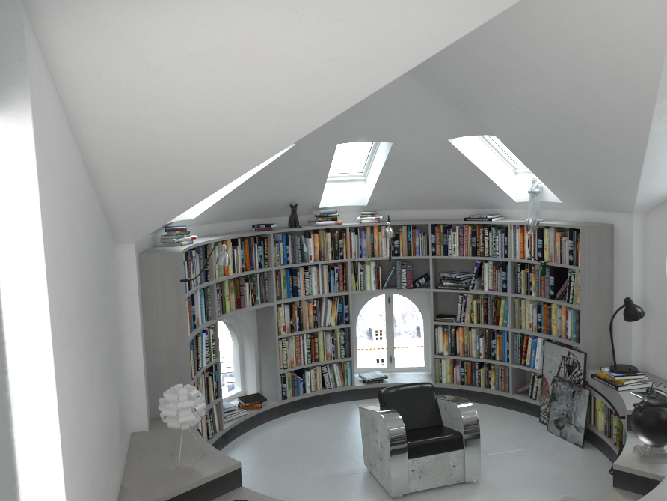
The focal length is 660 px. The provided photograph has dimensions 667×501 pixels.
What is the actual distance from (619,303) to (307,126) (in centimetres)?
408

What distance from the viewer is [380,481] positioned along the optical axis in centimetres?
558

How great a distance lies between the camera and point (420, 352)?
33940 mm

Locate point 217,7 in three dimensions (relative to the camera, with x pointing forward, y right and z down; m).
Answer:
(2.55, -0.45, -0.93)

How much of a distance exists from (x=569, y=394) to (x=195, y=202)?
13.5 feet

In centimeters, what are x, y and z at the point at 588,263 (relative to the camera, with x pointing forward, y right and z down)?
(623, 241, 13)

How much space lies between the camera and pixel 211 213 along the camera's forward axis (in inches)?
260

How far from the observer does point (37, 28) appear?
254 centimetres

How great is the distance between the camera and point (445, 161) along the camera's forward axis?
6804mm

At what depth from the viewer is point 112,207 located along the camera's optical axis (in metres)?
4.31

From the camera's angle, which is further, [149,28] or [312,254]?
[312,254]

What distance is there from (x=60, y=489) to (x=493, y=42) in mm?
3474

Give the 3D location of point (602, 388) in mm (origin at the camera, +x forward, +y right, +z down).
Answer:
(5999, 2437, 1247)

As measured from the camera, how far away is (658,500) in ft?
13.6

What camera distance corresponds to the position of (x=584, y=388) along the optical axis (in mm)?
6210

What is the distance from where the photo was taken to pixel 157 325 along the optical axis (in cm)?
542

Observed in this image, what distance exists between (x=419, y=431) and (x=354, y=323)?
2.55m

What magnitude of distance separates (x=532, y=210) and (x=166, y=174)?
4204 millimetres

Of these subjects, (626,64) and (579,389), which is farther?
(579,389)

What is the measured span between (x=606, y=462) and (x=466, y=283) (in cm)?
237

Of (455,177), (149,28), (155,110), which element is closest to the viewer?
(149,28)

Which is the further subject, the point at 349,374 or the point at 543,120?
the point at 349,374

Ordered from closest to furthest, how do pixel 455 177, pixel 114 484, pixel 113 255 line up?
pixel 114 484, pixel 113 255, pixel 455 177
